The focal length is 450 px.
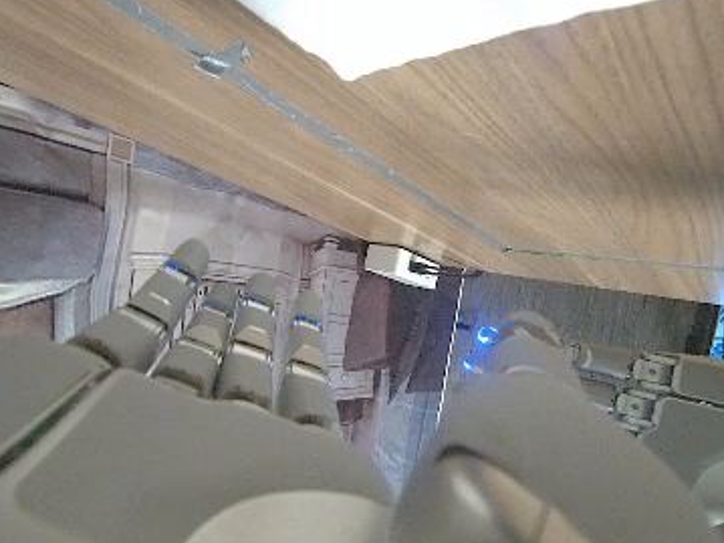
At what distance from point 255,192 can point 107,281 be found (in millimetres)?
232

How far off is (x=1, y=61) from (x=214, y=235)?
0.288m

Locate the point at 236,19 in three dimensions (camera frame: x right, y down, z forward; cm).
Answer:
(-6.3, -11.5, 22.5)

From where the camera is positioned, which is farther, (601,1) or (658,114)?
(658,114)

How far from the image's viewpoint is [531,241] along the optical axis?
529 millimetres

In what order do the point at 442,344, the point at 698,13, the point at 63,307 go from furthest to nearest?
the point at 442,344 > the point at 63,307 > the point at 698,13

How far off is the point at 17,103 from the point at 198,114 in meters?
0.212

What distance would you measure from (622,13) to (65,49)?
0.331 meters

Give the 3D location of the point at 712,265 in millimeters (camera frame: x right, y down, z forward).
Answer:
(332, -4, 459)

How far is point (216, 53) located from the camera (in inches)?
10.37

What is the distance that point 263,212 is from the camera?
2.148 feet

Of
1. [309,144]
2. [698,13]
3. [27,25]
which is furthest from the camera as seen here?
[309,144]

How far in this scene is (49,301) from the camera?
1.469ft

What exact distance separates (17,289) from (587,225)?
0.546 meters

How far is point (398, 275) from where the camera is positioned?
0.796m

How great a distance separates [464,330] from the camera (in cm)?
104.3

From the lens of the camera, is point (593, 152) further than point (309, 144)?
No

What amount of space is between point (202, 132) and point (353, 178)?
0.488 feet

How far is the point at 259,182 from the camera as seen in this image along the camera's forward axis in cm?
56.0

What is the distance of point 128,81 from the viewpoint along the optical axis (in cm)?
33.4

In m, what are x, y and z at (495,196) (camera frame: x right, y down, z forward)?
(0.113, -0.059, 0.405)

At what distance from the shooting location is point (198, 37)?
24.9 cm

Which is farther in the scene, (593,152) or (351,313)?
(351,313)
